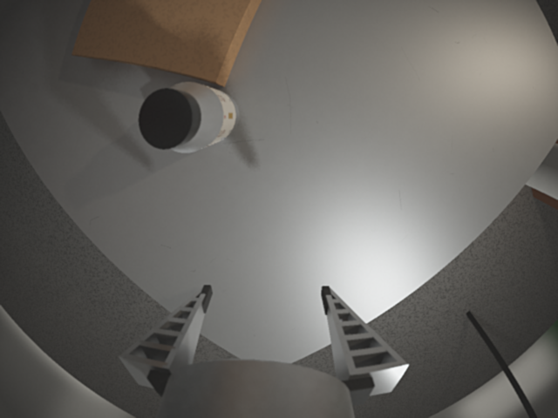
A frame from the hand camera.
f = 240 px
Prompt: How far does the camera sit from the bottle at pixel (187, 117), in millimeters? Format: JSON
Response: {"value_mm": 102}

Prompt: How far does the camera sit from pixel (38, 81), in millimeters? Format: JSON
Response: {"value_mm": 158}

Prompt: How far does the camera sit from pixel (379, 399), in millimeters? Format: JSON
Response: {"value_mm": 1767}

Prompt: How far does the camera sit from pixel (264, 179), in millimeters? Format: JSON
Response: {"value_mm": 202}

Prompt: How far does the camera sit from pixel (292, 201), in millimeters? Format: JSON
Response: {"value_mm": 209}

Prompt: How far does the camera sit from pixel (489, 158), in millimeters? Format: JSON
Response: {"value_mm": 185}

